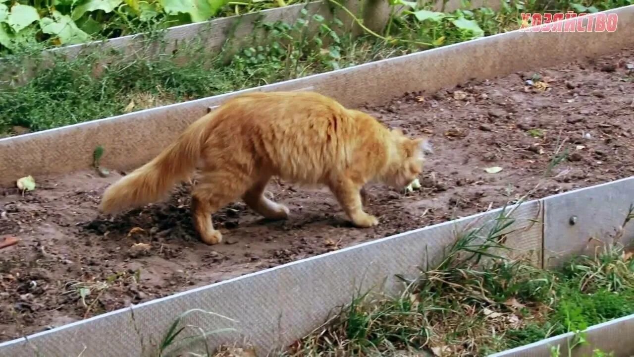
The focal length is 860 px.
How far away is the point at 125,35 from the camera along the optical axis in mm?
7605

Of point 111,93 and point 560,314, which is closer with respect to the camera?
point 560,314

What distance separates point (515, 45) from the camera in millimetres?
7773

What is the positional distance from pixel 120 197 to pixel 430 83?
127 inches

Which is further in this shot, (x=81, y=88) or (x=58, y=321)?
(x=81, y=88)

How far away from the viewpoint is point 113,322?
4016 millimetres

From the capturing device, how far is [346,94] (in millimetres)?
7059

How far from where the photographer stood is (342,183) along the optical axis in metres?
5.43

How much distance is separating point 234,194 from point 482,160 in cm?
210

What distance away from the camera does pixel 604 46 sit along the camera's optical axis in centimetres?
825

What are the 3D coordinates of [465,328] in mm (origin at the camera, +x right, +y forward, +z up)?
(796, 4613, -806)

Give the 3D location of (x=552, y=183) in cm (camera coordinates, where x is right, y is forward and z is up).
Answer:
(160, 584, -4)

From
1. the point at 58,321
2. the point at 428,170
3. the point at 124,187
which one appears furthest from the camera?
the point at 428,170

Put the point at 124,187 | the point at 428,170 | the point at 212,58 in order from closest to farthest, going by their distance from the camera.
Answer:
the point at 124,187
the point at 428,170
the point at 212,58

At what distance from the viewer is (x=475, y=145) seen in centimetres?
657

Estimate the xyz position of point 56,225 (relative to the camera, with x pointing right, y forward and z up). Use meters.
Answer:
(-1.65, 5.46, -0.30)

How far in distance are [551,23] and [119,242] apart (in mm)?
4746

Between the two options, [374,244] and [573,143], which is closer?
[374,244]

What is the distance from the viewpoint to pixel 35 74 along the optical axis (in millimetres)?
6867

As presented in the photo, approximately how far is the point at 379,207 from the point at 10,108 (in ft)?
9.37

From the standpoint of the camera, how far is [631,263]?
16.9ft

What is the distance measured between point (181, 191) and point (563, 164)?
2722mm

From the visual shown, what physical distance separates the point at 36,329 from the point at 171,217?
1.45 m
